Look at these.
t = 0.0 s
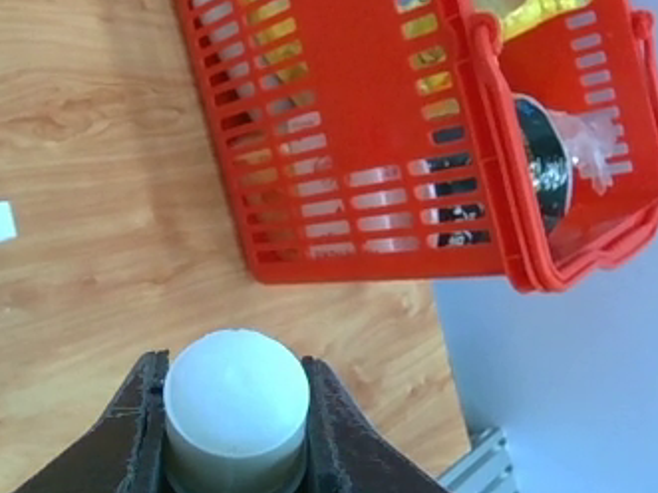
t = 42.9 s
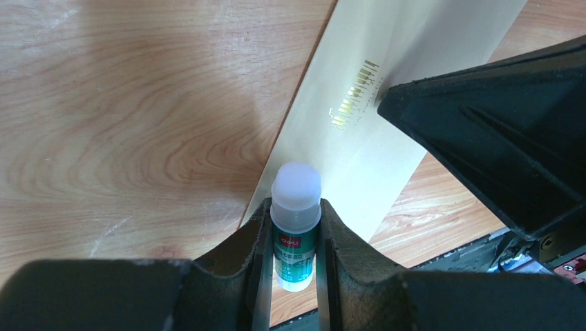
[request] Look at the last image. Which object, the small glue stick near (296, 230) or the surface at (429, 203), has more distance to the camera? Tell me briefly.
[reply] The surface at (429, 203), it's more distant.
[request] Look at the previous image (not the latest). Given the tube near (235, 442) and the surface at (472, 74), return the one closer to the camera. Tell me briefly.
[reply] The tube near (235, 442), I think.
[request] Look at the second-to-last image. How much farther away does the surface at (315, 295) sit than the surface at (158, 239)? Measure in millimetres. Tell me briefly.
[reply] Approximately 134 mm.
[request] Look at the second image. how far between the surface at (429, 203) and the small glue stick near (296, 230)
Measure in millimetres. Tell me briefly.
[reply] Around 170 mm, point to point.
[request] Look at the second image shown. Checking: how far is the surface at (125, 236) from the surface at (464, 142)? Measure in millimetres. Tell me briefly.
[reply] That's roughly 146 mm.
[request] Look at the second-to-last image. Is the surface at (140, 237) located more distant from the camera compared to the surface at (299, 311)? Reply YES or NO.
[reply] NO.
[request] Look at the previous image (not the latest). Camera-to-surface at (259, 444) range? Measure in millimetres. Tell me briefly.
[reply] Looks like 99 mm.
